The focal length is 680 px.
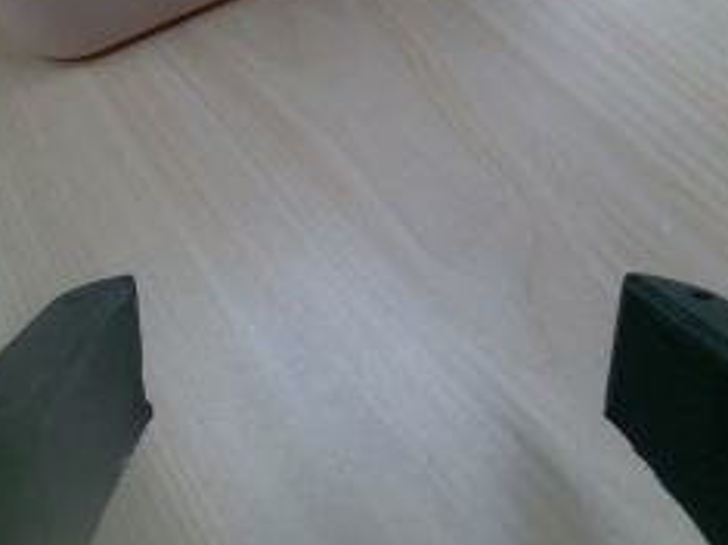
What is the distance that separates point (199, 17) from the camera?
0.19m

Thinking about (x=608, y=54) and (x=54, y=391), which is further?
(x=608, y=54)

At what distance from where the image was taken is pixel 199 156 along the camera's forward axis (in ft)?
0.55

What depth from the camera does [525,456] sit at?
130mm

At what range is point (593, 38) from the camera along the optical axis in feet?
0.62

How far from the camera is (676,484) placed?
8.6 centimetres

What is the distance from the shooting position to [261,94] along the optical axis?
0.583ft

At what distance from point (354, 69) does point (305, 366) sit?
8.6cm

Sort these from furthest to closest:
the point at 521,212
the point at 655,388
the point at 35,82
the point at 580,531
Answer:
the point at 35,82 → the point at 521,212 → the point at 580,531 → the point at 655,388

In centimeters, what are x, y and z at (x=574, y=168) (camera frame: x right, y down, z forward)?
(5.0, -2.5, 16.5)

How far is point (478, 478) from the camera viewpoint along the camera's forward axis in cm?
12.8

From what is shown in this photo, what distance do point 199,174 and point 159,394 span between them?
5.7cm

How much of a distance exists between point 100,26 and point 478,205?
11.2 cm

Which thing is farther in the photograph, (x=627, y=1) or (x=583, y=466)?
(x=627, y=1)

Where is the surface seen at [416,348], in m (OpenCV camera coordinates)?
(0.011, 0.016, 0.141)

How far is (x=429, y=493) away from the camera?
0.13 meters

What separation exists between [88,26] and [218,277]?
0.274 feet

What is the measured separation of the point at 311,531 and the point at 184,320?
52 mm

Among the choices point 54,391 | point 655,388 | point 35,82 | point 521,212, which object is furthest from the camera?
point 35,82

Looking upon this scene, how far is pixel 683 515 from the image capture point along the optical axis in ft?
0.41

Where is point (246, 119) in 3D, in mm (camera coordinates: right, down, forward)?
(-31, -40, 173)

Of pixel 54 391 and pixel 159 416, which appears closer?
pixel 54 391

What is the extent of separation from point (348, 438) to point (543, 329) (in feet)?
0.15
